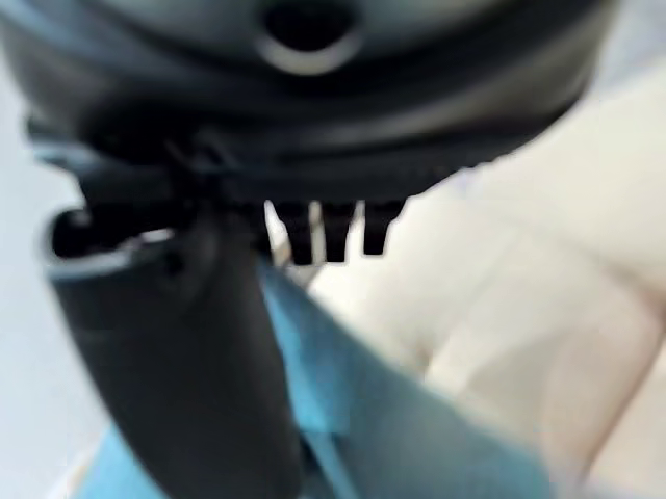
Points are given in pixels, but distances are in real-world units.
The segment joining the spot at column 191, row 336 and the spot at column 169, row 417 has a length of 2.1 cm.
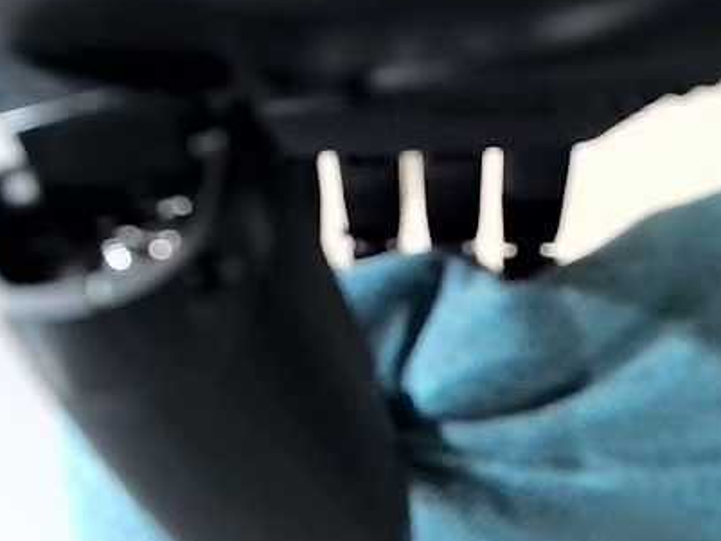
The segment joining the spot at column 482, row 358 and the spot at column 516, row 114 has a length of 5.5 cm.
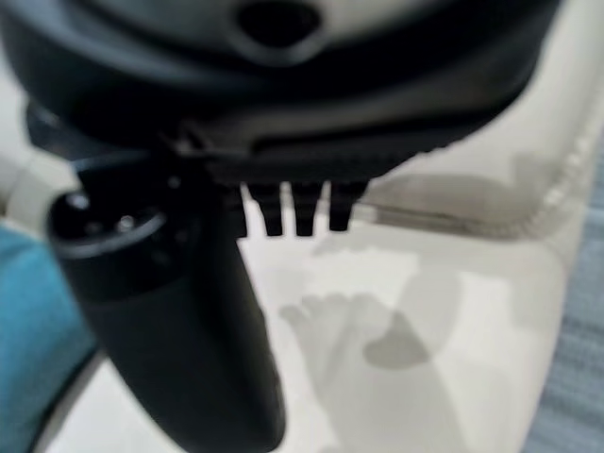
The segment joining the spot at column 517, row 405 and the spot at column 326, row 155 has a length of 19.6 cm.
